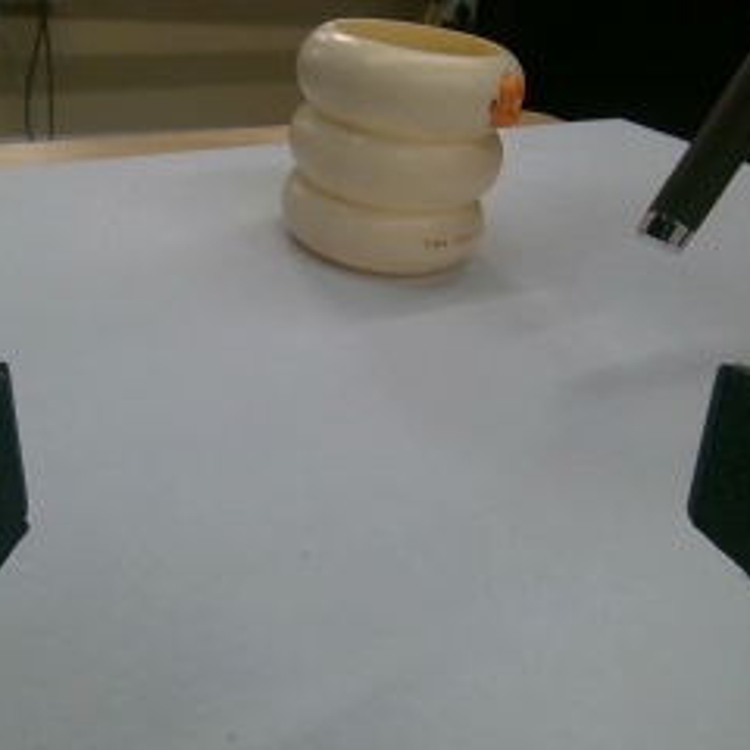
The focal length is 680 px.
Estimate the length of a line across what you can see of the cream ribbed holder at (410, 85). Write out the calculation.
True span ≈ 9.9 cm
Edges: (287, 132), (501, 163)
Apparent span = √((501 − 287)² + (163 − 132)²) = 216 px
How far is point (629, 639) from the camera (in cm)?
17.6
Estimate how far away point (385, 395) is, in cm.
25.1
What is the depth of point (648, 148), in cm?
56.7
